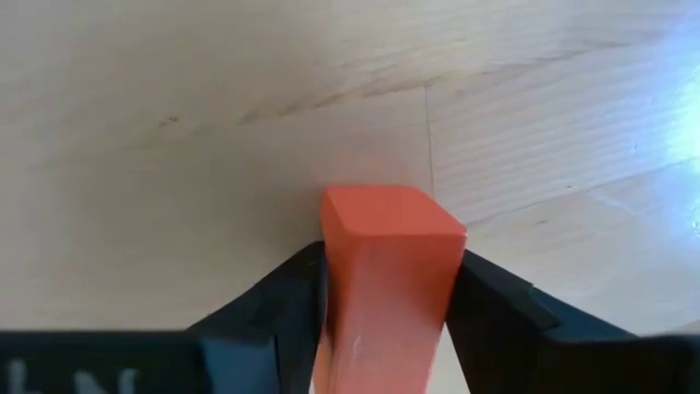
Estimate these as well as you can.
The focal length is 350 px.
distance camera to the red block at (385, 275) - 8.1cm
